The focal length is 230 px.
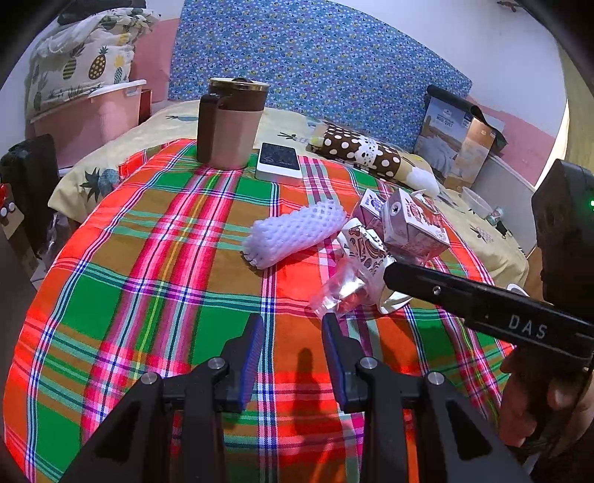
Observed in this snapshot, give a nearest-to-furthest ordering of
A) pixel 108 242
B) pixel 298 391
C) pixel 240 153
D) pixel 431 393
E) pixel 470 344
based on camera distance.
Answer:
pixel 431 393
pixel 298 391
pixel 108 242
pixel 470 344
pixel 240 153

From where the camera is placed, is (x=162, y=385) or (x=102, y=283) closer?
(x=162, y=385)

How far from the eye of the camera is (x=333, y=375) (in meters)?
0.08

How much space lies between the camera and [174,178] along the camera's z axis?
0.25 m

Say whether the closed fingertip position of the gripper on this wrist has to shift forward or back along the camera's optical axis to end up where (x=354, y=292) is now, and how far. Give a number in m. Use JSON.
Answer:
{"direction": "forward", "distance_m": 0.041}

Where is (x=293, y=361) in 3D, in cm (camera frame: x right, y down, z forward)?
(-0.1, 6.7, 14.1)

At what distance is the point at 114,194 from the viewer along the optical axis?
0.659ft

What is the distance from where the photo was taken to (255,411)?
11.0cm

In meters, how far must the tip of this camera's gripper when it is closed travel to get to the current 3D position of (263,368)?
0.04

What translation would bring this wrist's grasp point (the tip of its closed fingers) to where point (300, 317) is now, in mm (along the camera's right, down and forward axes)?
(4, 7, 37)

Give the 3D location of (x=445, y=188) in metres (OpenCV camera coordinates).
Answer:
(0.877, -0.418, 1.072)

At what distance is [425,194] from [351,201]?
0.61 metres

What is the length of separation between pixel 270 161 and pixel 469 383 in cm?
39.1

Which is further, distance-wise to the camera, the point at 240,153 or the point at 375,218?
the point at 240,153

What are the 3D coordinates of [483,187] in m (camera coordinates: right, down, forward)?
(1.244, -0.487, 1.068)

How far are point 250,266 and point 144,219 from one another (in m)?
0.12

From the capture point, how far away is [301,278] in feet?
0.63

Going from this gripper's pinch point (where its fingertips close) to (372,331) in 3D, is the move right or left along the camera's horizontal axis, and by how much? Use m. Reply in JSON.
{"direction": "right", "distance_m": 0.063}

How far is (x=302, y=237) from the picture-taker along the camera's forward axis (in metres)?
0.19

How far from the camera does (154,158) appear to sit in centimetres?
28.6

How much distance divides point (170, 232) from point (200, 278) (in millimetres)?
60

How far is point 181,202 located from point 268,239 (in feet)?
0.41

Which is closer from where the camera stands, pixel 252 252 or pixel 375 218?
pixel 252 252

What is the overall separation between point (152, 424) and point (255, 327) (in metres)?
0.07

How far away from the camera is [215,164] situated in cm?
30.2

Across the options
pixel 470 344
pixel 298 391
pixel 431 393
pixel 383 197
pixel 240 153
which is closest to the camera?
pixel 431 393

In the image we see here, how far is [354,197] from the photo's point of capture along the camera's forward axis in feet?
1.08
